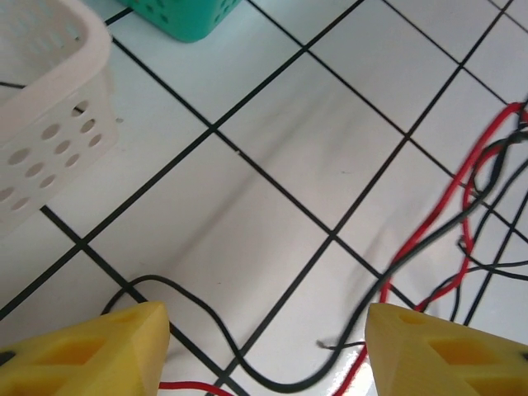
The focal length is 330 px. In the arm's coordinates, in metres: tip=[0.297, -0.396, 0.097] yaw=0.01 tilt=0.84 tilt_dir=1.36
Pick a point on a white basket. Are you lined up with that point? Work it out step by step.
White basket: at (58, 123)
Spot straight below the gripper: (226, 319)
Offset right in the picture ~ -0.077 m
Offset up in the picture ~ 0.071 m
Picture right, in the arm's axes = (cos(yaw), sin(yaw)) = (cos(0.01), sin(0.01)) = (1.000, 0.010)
Picture up, in the arm's axes = (-sin(yaw), cos(yaw)) = (-0.010, 1.000)
Move = offset right * picture right + offset up * picture up = -0.077 * (1.000, 0.010) + 0.071 * (-0.010, 1.000) = (-0.078, 0.070) m
Goal = tip + move = (0.297, -0.396) + (-0.078, 0.070) = (0.219, -0.326) m
Length of the move = sqrt((-0.078)**2 + 0.070**2) = 0.105 m
Lined up (within 0.02 m)? 0.105 >= 0.02, so no
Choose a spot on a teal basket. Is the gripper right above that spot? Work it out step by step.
Teal basket: at (187, 20)
Spot straight below the gripper: (226, 319)
Offset right in the picture ~ -0.035 m
Offset up in the picture ~ 0.165 m
Picture right, in the arm's axes = (cos(yaw), sin(yaw)) = (cos(0.01), sin(0.01)) = (1.000, 0.010)
Picture up, in the arm's axes = (-sin(yaw), cos(yaw)) = (-0.010, 1.000)
Move = offset right * picture right + offset up * picture up = -0.035 * (1.000, 0.010) + 0.165 * (-0.010, 1.000) = (-0.037, 0.165) m
Goal = tip + move = (0.297, -0.396) + (-0.037, 0.165) = (0.260, -0.231) m
Length of the move = sqrt((-0.037)**2 + 0.165**2) = 0.169 m
Lined up (within 0.02 m)? 0.169 >= 0.02, so no
